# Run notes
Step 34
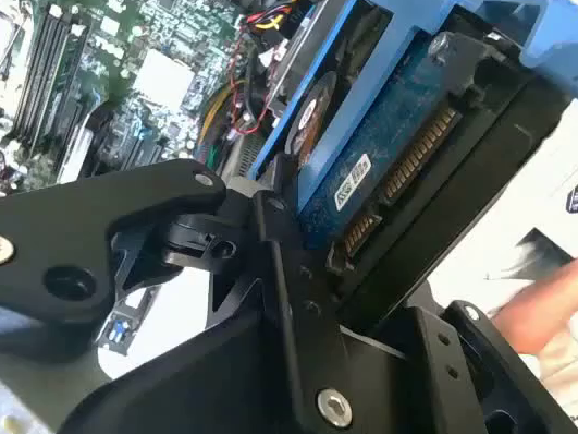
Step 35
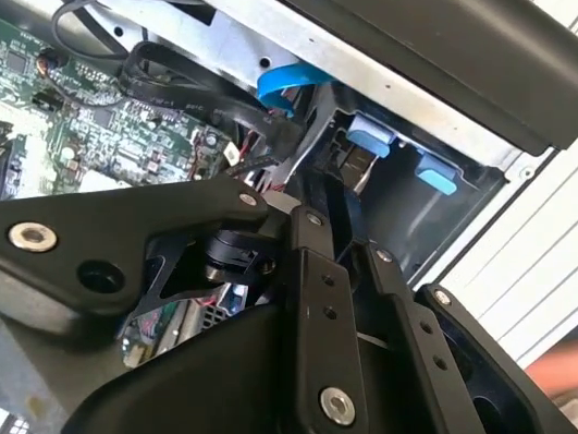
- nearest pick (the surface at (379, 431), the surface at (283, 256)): the surface at (379, 431)
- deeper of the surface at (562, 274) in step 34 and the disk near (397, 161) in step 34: the surface at (562, 274) in step 34
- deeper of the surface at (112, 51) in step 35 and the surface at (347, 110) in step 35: the surface at (112, 51) in step 35
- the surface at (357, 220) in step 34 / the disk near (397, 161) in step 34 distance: 1.8 cm
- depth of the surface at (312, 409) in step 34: 6.3 cm
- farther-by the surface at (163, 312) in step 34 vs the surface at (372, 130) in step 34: 34.5 cm
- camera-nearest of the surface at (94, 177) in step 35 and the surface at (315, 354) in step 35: the surface at (315, 354) in step 35
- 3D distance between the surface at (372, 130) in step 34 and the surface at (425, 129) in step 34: 2.1 cm
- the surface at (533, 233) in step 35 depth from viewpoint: 36.0 cm
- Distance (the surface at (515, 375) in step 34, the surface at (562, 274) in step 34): 67.1 cm
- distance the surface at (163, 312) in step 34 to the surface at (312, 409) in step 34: 42.5 cm
